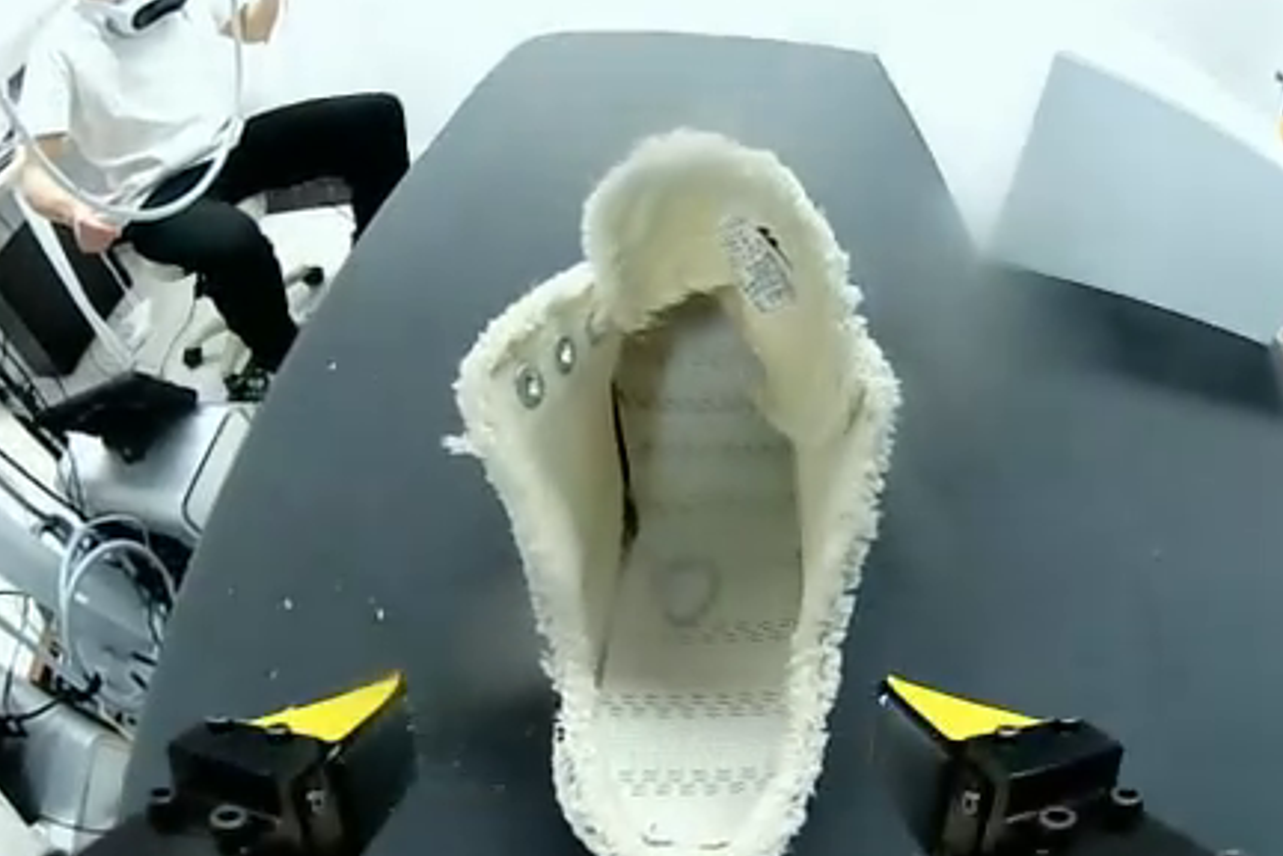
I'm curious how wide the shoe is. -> Roughly 8.9 cm.
